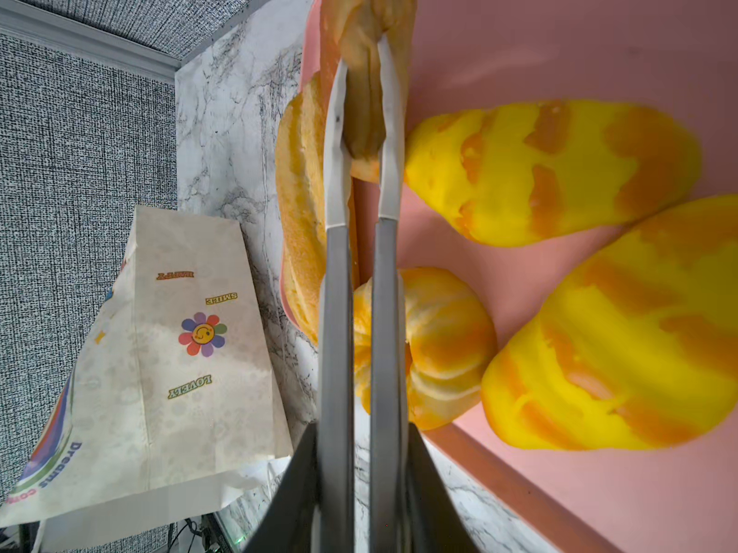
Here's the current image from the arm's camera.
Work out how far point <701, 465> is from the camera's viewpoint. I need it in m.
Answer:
0.124 m.
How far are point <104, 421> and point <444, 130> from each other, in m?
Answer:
0.335 m.
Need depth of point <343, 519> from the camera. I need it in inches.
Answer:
2.4 in.
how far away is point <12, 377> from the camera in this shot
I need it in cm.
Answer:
53.0 cm.
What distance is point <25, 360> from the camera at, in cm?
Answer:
53.7 cm.
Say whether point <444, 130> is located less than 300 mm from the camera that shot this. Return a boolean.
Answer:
True
